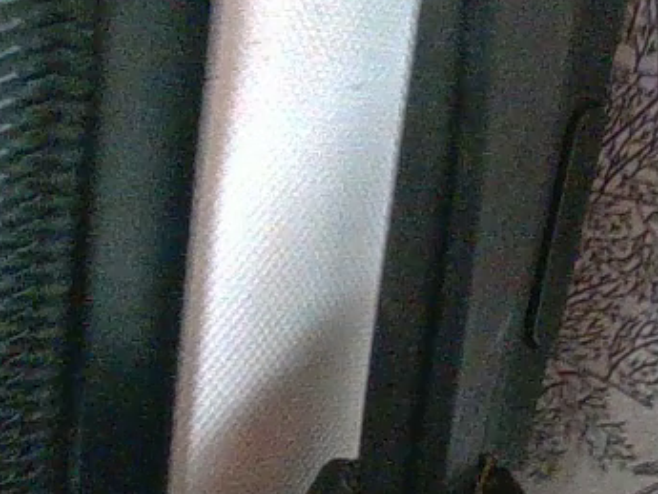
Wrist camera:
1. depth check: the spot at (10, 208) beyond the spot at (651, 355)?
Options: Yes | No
No
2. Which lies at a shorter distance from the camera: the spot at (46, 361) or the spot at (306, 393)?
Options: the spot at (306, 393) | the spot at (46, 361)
the spot at (46, 361)
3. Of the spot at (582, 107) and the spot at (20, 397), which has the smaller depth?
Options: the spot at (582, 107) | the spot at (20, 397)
the spot at (20, 397)
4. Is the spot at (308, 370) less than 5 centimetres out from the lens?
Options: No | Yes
No
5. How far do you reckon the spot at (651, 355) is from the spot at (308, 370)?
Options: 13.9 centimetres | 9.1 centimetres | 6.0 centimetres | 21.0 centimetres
6.0 centimetres
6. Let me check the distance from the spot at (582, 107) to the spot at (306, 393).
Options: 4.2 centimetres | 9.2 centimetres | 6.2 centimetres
6.2 centimetres
